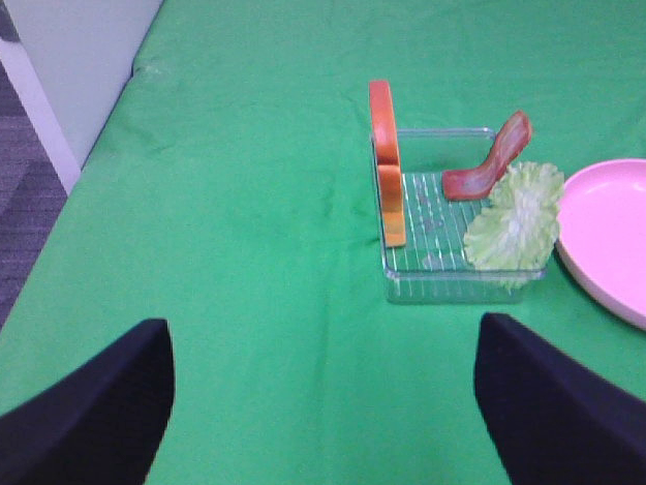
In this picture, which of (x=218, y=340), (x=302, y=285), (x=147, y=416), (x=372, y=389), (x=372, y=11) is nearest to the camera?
(x=147, y=416)

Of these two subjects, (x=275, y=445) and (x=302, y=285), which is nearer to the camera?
(x=275, y=445)

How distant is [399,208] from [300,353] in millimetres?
155

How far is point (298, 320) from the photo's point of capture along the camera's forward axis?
1.471 ft

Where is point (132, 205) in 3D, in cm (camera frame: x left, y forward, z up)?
(20.1, 54.0, 4.0)

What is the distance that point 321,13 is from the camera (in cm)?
82.5

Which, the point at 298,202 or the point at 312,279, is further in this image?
the point at 298,202

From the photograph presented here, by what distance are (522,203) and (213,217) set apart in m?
0.301

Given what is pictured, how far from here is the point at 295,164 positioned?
1.905 feet

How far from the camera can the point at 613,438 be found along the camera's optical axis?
2.80 inches

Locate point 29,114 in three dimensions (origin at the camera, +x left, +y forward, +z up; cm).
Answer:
(30.8, 53.4, 13.5)

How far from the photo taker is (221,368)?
42.0 centimetres

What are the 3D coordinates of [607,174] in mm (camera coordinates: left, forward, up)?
(-295, 532, 71)

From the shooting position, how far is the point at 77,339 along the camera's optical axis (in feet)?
1.435

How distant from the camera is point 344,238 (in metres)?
0.509

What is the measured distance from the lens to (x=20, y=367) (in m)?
0.422

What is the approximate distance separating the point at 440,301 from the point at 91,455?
40.1 cm

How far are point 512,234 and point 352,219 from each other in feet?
0.503

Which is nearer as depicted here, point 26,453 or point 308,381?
point 26,453

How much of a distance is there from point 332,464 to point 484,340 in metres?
0.291

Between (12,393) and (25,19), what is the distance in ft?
1.121

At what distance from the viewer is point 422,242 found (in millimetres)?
504

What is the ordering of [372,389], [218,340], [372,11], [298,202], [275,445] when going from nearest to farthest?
[275,445] → [372,389] → [218,340] → [298,202] → [372,11]
